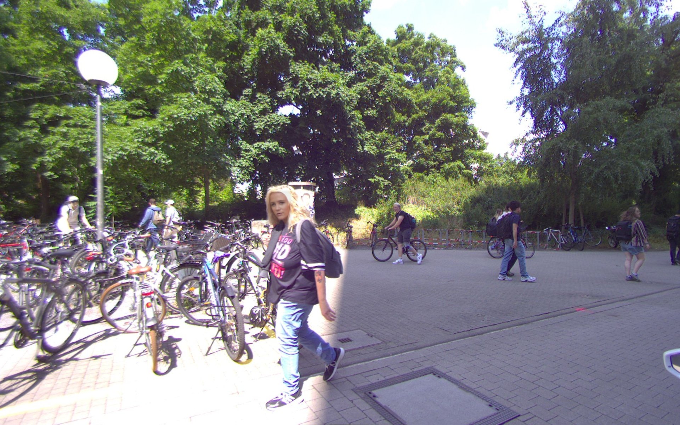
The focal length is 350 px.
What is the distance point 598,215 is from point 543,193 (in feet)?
9.56

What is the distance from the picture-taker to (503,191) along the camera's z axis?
20.0 metres

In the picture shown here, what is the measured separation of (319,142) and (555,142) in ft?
32.8

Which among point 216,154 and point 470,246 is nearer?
point 216,154

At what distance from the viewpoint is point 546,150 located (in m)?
14.8

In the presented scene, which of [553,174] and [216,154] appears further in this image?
[553,174]

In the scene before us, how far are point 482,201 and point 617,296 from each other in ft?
43.0

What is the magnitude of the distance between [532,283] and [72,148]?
20.2 meters

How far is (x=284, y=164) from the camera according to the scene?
17786 millimetres

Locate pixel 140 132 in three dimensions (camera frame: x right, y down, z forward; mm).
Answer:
(-8460, -3320, 14565)

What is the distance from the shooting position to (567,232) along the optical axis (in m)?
15.9

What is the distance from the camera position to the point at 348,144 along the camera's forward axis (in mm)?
16242

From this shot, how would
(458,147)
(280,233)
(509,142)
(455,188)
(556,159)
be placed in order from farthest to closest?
(458,147) > (455,188) > (509,142) > (556,159) > (280,233)

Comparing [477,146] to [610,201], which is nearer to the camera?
[610,201]

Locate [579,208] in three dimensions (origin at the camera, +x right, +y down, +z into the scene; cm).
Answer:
(1243, -35, 1827)

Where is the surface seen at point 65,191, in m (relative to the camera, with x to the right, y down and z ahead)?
(-24.46, -2.03, 30.79)

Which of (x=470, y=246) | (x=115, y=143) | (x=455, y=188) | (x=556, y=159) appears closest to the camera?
(x=115, y=143)

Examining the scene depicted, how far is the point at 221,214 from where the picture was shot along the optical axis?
18.7m

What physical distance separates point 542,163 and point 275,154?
12.0 m

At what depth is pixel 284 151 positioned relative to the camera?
15575 millimetres

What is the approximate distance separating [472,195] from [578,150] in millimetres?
6146

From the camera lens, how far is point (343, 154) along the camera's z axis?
19286 millimetres

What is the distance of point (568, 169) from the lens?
16.8 meters
